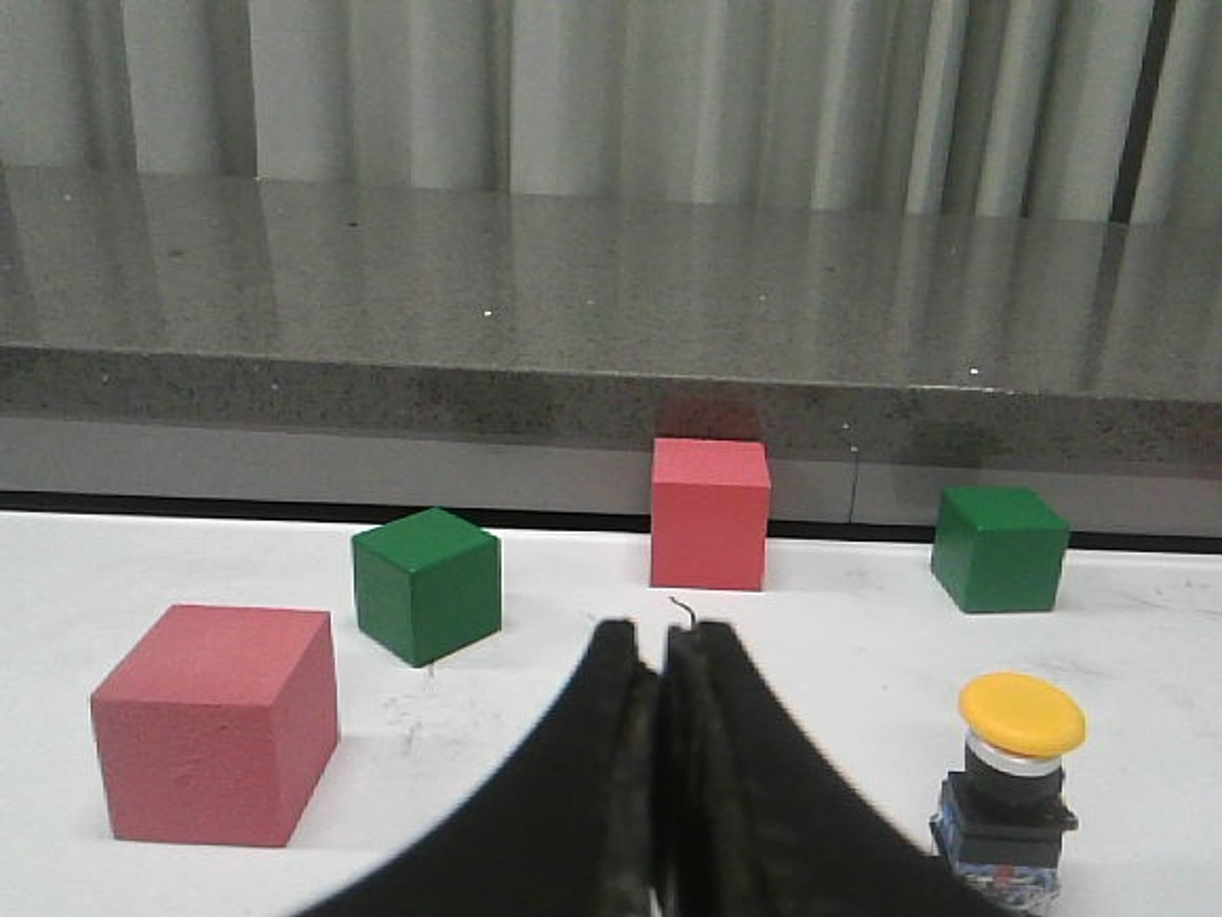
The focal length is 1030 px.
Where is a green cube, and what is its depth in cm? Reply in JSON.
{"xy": [428, 568], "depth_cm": 44.7}
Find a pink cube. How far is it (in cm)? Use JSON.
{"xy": [218, 715], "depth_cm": 33.6}
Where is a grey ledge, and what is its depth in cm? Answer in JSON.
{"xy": [1117, 367], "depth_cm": 61.0}
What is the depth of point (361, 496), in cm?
59.5
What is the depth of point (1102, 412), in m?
0.564
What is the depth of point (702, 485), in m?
0.511
